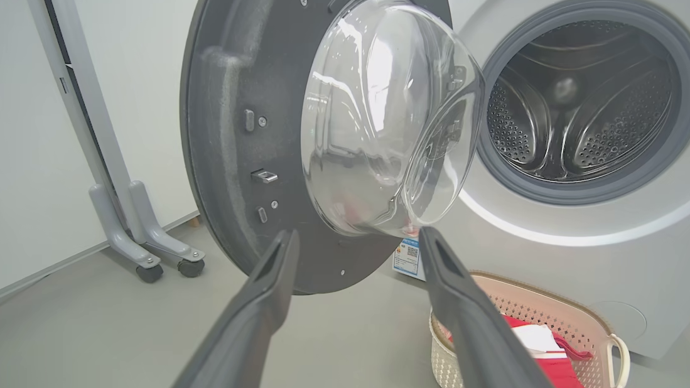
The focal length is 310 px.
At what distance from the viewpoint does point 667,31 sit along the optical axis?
390 millimetres

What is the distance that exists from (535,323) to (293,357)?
47.5 centimetres

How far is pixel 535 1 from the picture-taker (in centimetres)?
46.0

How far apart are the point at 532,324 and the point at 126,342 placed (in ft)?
2.390

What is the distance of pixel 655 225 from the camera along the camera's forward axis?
0.474 meters

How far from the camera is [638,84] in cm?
66.2

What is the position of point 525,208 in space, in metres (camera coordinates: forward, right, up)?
(0.574, 0.350, -0.028)

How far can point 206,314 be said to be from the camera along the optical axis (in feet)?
1.783

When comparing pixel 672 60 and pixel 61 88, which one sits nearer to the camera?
pixel 672 60

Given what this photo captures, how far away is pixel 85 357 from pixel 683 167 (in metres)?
0.952

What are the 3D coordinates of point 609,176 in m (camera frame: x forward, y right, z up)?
(0.490, 0.447, 0.031)

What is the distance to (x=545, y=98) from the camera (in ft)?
2.533

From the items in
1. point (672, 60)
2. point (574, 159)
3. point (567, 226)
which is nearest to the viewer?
point (672, 60)

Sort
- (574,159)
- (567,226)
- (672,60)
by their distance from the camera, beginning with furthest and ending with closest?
1. (574,159)
2. (567,226)
3. (672,60)

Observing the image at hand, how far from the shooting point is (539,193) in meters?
0.560

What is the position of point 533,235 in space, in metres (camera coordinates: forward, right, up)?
(0.587, 0.376, -0.083)

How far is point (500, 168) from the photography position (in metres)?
0.579

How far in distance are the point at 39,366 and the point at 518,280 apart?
85.9cm

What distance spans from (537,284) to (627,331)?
19.4 cm

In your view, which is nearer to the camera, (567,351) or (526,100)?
(567,351)

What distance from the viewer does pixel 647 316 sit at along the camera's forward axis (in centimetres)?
54.0

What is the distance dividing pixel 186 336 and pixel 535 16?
2.533 ft

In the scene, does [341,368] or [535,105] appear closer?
[341,368]
